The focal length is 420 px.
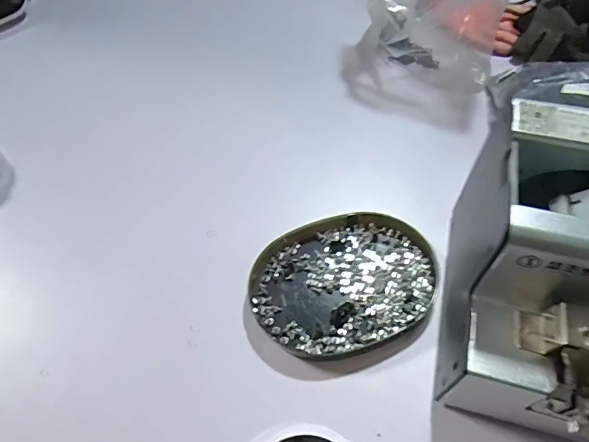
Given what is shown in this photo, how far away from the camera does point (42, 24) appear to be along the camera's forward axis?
0.702 meters

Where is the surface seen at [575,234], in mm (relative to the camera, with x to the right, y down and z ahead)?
(152, 7, 226)

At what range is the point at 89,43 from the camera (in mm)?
830

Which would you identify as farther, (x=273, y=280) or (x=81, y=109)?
(x=81, y=109)

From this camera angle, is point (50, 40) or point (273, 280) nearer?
point (273, 280)

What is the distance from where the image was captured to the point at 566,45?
20.68 inches

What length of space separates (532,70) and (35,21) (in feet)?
2.402

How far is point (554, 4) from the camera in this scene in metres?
0.551

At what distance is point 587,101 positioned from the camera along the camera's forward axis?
381mm

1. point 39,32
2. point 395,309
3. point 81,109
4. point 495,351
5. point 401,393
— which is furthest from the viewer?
point 81,109

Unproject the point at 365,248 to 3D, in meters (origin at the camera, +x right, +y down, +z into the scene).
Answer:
(0.065, 0.025, 0.386)

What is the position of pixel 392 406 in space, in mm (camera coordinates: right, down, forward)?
(73, 138, 311)

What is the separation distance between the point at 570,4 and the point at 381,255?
0.443 meters

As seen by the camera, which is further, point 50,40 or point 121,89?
point 121,89

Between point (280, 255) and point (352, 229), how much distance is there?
7.2 cm

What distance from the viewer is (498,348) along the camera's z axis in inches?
10.09

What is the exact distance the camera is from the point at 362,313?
0.350 meters

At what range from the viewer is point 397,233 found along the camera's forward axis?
39.4cm

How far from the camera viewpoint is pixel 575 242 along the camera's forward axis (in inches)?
8.89

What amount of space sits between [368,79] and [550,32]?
24.2cm

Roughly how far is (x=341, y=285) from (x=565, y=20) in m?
0.462

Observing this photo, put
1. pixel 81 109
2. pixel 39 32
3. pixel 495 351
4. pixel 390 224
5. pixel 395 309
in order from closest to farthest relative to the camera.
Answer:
pixel 495 351 → pixel 395 309 → pixel 390 224 → pixel 39 32 → pixel 81 109

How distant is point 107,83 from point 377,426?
896 millimetres
